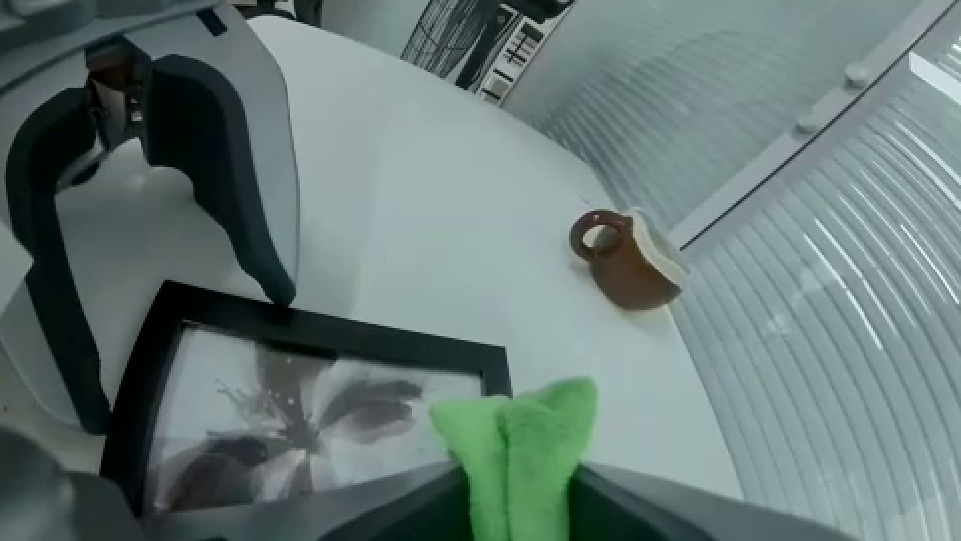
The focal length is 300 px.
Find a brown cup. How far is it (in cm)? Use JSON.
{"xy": [639, 279], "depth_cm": 25.2}
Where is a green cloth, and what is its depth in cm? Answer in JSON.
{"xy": [520, 450], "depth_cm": 9.7}
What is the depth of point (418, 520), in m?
0.066
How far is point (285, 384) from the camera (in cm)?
9.0
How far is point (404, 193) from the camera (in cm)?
19.5
